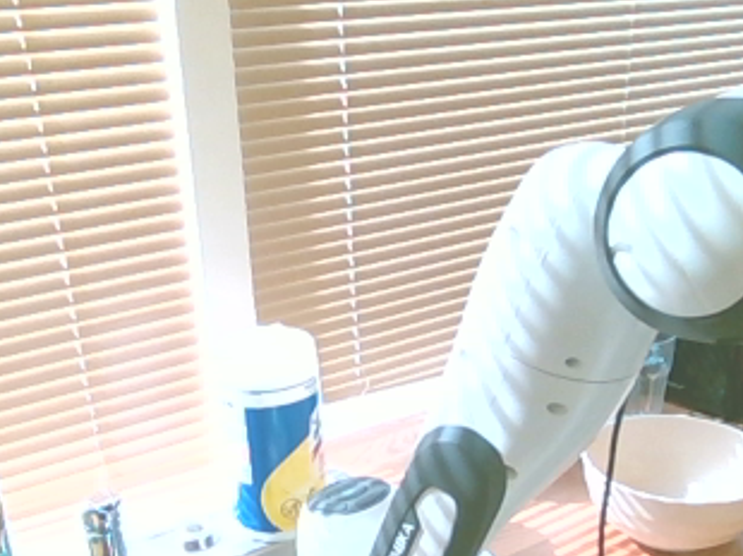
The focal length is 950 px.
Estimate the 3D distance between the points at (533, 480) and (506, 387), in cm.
5.9
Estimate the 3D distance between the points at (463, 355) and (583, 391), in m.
0.07
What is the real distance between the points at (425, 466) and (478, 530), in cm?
4.9
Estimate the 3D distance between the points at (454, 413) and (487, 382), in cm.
2.8
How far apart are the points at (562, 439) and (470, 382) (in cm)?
6.3
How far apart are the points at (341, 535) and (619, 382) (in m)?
0.25
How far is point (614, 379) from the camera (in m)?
0.55
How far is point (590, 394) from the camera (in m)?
0.55
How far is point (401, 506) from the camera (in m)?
0.59
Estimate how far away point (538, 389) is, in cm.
54.8
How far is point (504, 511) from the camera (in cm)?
56.8
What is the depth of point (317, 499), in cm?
74.4
